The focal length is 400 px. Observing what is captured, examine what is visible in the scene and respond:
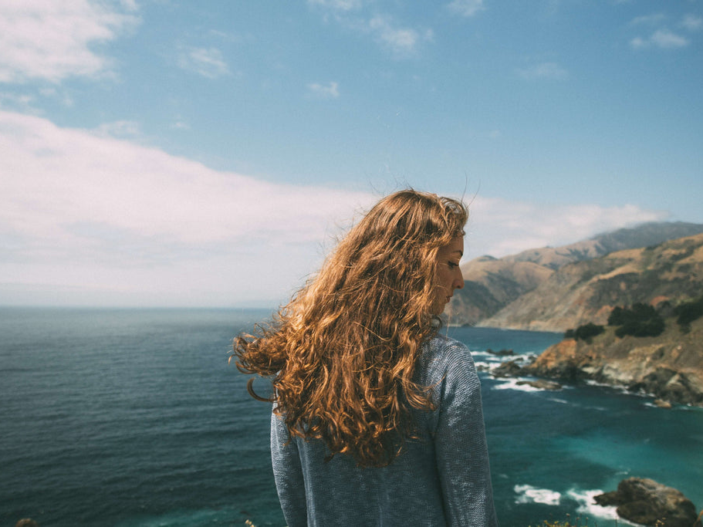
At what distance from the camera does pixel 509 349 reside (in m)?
77.4

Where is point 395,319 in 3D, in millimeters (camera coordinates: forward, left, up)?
(1569, -174, -220)

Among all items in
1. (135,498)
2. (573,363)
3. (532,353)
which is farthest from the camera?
(532,353)

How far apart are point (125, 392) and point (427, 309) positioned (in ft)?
163

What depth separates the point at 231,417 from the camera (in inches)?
1353

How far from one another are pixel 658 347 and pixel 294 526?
5236 centimetres

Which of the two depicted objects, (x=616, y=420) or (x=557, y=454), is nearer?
(x=557, y=454)

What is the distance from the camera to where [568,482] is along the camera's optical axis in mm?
20503

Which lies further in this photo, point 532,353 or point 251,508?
point 532,353

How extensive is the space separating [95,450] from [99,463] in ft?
8.81

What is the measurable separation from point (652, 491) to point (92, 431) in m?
35.6

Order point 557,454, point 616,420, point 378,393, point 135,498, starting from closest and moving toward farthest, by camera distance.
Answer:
point 378,393 < point 135,498 < point 557,454 < point 616,420

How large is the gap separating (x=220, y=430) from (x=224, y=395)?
468 inches

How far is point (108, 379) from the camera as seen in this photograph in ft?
162

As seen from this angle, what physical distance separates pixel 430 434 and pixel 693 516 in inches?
829

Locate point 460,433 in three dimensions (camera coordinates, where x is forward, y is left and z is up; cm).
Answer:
(134, -37, -57)

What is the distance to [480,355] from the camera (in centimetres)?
6963

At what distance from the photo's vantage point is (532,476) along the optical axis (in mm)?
21571

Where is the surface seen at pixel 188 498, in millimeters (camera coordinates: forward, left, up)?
(20469, 8130, -11790)

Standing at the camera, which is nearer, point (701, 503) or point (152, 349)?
point (701, 503)

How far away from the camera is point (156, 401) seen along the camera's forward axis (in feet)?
130

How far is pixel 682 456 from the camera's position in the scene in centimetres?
2357

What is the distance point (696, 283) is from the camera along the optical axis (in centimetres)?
7528
